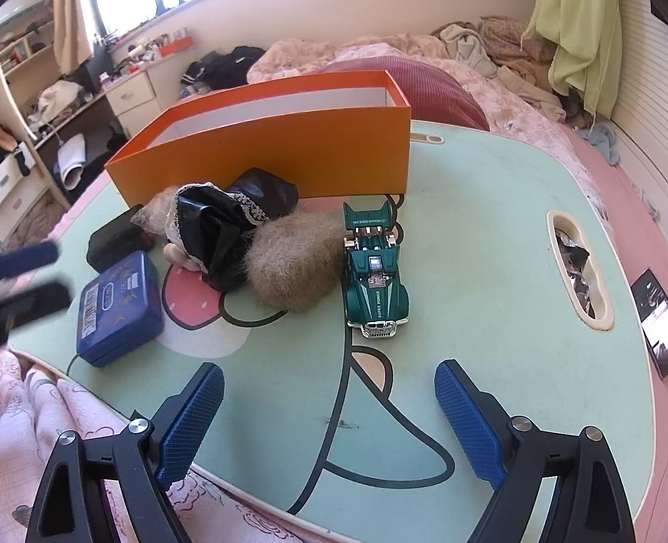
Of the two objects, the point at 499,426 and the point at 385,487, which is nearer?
the point at 499,426

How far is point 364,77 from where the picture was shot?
9.93 inches

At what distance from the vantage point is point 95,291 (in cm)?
15.7

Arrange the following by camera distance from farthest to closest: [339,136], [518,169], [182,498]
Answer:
[518,169] → [339,136] → [182,498]

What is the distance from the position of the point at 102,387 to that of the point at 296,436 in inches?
5.32

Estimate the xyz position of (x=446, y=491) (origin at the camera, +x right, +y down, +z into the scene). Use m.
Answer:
(0.048, 0.091, 0.089)

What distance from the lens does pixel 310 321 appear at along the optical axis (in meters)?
0.151

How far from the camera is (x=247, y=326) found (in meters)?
0.153

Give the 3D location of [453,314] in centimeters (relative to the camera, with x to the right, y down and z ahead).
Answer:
(6.3, 2.2, 14.5)

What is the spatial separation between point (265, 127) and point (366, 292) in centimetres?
12.4

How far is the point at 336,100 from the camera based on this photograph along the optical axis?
272 mm

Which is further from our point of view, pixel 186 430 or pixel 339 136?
pixel 339 136

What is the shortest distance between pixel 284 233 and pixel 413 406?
0.348 ft

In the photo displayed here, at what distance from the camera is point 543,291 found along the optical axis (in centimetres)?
14.6

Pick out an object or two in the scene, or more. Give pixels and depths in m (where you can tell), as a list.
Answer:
- green toy car [374,277]: 0.135 m
- large open orange cardboard box [283,142]: 0.179 m
- fuzzy tan plush toy [292,268]: 0.142 m
- glossy black lace-trimmed cloth [218,221]

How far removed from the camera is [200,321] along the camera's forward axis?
0.157 metres

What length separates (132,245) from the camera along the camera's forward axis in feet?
0.617

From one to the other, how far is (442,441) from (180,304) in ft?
0.547
